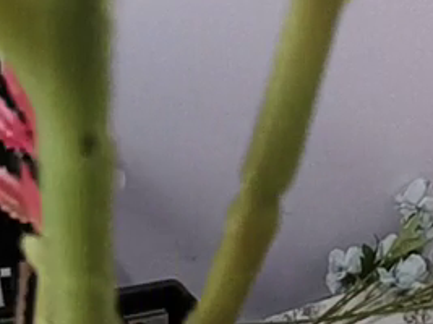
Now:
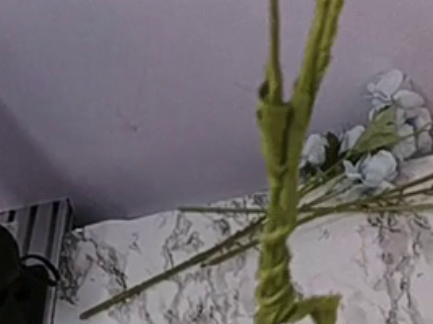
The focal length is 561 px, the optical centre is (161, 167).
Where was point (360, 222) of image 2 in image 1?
[397, 321]
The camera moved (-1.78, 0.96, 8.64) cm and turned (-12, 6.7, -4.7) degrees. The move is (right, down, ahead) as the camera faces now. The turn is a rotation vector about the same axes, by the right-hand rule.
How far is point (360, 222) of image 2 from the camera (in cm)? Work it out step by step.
In image 1: (397, 321)
Lens distortion: too large to triangulate
Estimated depth ≈ 54.6 cm
